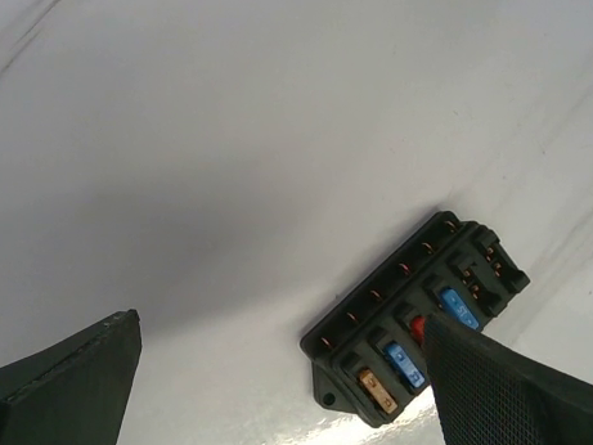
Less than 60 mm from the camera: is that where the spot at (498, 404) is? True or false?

false

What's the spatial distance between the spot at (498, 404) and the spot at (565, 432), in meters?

It's about 0.024 m.

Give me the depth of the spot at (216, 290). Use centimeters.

I'd say 21.6 cm.

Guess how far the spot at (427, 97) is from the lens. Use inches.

It's roughly 9.8 in from the lens.

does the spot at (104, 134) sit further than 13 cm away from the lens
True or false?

true

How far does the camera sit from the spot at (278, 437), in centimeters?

That's 21.9 cm.

